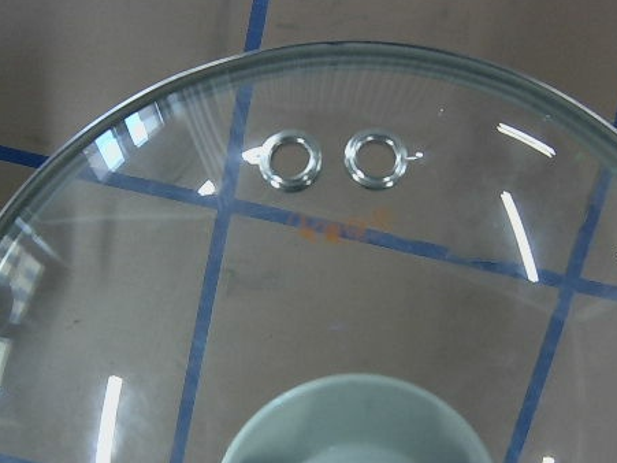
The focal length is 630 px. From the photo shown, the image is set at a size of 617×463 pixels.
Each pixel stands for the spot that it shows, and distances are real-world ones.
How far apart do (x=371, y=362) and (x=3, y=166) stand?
0.954ft

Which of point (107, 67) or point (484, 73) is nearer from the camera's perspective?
point (484, 73)

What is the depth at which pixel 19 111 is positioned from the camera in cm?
43.6

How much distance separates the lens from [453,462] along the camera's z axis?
14.0 cm

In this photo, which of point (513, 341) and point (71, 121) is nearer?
point (513, 341)

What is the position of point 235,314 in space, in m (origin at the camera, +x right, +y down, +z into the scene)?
(-0.046, 0.053, 0.403)

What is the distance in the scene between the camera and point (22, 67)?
0.430 metres

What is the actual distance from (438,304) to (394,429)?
279mm

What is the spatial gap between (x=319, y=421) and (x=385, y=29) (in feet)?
1.032

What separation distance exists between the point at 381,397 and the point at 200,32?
0.329 m

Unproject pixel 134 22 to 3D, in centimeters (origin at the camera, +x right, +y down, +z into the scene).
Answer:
(-11.3, -13.5, 41.8)

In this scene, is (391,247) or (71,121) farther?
(71,121)

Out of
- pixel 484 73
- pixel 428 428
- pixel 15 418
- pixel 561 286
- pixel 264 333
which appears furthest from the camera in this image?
pixel 264 333

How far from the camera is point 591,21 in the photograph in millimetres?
389

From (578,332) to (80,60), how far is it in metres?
0.363

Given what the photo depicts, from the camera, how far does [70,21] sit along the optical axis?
422 millimetres

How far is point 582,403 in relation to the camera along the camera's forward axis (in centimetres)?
38.9

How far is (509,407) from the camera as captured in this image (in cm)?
41.3

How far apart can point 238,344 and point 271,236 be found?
7.3cm

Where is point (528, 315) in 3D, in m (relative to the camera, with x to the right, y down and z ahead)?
(0.137, 0.052, 0.391)

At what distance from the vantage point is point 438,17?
0.398 metres

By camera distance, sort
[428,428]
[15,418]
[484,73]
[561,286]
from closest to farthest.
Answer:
[428,428], [484,73], [15,418], [561,286]

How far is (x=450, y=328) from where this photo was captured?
16.32 inches
